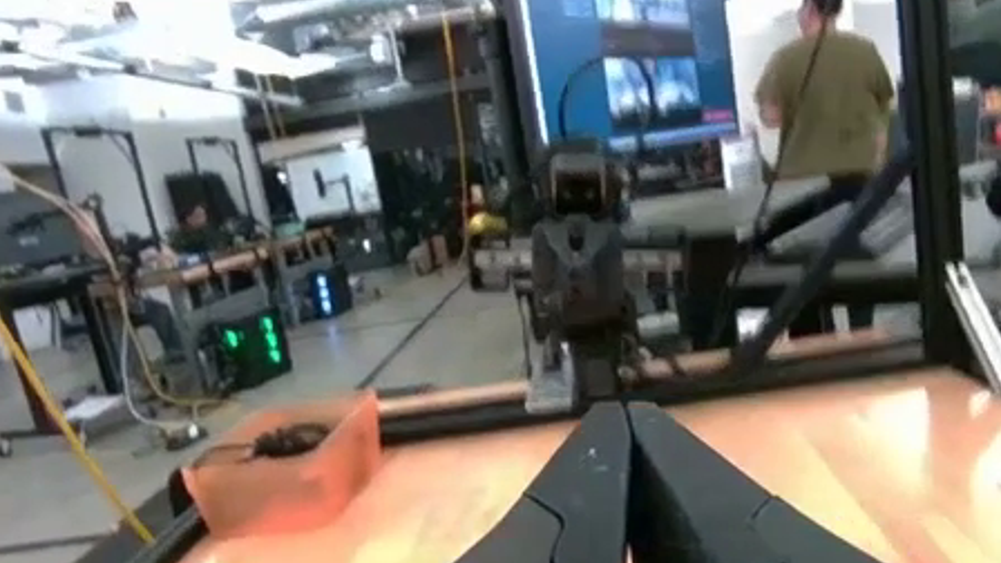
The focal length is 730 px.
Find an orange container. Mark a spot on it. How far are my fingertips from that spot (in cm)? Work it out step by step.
Where the fingertips would meet: at (622, 448), depth ≈ 11.0 cm
Orange container: at (269, 494), depth ≈ 60.4 cm
Ahead = object depth − fingertip depth = 60.4 − 11.0 = 49.4 cm
Right of the fingertips ≈ -25.0 cm
Down from the fingertips ≈ 12.6 cm
Distance = √(ahead² + right² + down²) = √(49.4² + (-25.0)² + 12.6²) = 56.8 cm
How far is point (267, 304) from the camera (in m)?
5.154
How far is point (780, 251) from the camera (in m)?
1.067
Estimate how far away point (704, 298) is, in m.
1.105
